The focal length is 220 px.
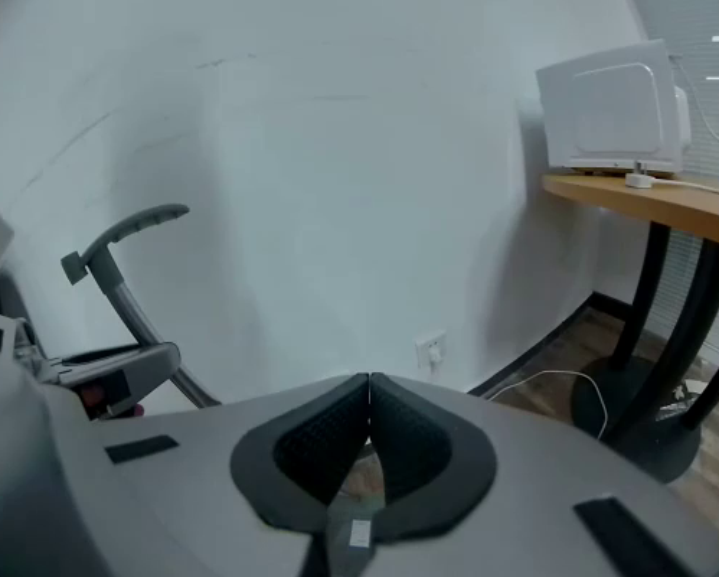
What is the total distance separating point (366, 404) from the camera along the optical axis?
0.10 m

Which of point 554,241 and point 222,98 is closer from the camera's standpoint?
point 222,98

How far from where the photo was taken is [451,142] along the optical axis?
0.35 m

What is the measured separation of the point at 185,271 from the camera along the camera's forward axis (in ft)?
1.04

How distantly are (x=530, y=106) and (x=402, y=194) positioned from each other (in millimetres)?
476

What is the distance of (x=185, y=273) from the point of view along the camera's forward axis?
0.32m

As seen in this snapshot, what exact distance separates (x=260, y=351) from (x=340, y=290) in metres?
0.20

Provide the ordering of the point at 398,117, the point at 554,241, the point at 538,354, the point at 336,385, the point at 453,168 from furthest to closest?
the point at 538,354, the point at 554,241, the point at 453,168, the point at 398,117, the point at 336,385

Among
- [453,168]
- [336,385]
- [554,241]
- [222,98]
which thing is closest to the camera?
[336,385]

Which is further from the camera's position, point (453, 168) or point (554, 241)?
point (554, 241)

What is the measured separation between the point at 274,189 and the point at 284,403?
0.32 m

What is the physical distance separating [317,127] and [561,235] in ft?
2.58

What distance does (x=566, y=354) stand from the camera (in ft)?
2.15

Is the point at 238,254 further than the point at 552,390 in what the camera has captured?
No

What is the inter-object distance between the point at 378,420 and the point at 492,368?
728mm

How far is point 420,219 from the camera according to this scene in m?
0.39

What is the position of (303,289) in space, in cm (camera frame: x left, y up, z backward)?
(10.0, -0.2, -38.3)

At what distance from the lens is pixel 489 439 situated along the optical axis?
0.05 m

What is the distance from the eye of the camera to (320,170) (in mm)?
319

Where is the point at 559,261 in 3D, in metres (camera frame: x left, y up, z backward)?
(-0.696, 0.081, -0.581)

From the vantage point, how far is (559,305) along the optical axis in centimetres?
66.9

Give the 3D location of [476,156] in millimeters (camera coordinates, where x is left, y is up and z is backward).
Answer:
(-246, 278, -375)

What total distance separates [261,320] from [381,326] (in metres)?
0.24
